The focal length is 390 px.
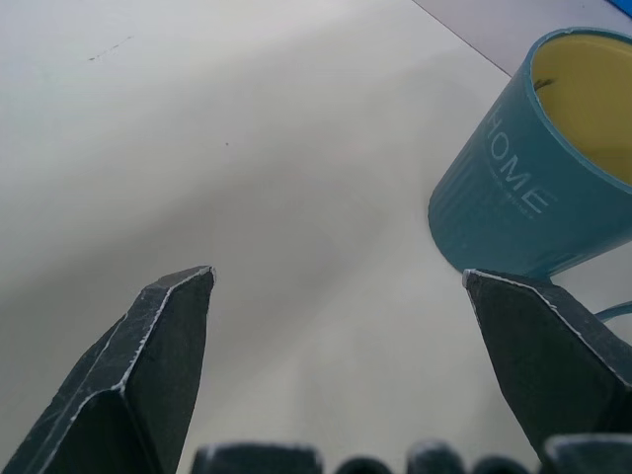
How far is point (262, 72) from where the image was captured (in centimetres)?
24.1

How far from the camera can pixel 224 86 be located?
0.23 m

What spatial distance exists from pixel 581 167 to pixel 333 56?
0.604 feet

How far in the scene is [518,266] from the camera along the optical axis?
0.17 metres

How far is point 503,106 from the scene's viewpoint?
149 mm

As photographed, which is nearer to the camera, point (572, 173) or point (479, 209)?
point (572, 173)

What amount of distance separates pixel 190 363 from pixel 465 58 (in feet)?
0.97

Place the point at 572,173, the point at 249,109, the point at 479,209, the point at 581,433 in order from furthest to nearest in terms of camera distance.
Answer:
the point at 249,109, the point at 479,209, the point at 572,173, the point at 581,433

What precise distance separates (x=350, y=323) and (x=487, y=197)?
0.262ft

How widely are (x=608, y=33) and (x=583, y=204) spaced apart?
0.243 ft

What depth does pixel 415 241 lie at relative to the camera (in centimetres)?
20.6

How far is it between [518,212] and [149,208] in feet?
0.53

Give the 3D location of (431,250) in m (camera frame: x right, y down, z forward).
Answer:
(0.063, 0.007, 0.204)

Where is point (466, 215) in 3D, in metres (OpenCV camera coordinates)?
(0.070, -0.010, 0.175)

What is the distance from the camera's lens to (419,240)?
20.6 cm

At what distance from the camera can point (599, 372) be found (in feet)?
0.19

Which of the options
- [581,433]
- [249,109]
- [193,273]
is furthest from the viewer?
[249,109]

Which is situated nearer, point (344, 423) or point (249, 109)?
point (344, 423)

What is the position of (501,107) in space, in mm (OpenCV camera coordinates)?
(74, -51, 151)

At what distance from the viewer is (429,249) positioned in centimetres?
20.5

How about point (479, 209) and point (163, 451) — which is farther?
point (479, 209)

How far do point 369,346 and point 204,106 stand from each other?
0.521 feet

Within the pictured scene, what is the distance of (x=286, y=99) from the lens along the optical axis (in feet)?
0.77
